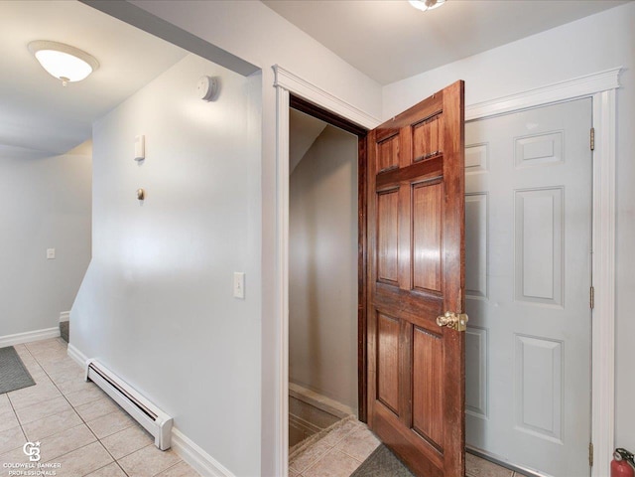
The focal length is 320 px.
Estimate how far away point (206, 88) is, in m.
1.700
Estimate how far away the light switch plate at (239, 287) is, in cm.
153.4
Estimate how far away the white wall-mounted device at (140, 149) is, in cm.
228.7
